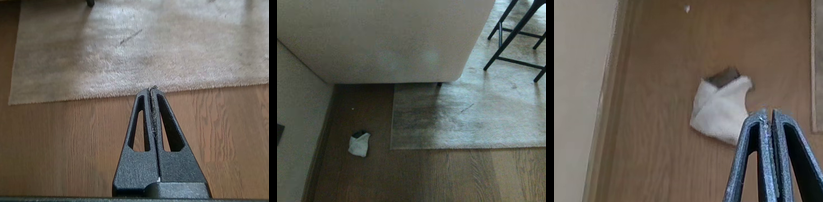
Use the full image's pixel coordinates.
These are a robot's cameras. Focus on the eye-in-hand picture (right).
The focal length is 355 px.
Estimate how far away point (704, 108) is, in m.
0.688
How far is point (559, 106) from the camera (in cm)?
50.2
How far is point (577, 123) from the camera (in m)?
0.567
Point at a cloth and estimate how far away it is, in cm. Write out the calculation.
Pixel: (719, 109)
Endpoints: (710, 137), (734, 67)
Size in the image = √((734 − 710)² + (137 − 67)²) = 74 px
Actual size ≈ 14.7 cm
Distance = focal length × actual size ÷ size in the image = 355 × 14.7 ÷ 74 = 70.5 cm
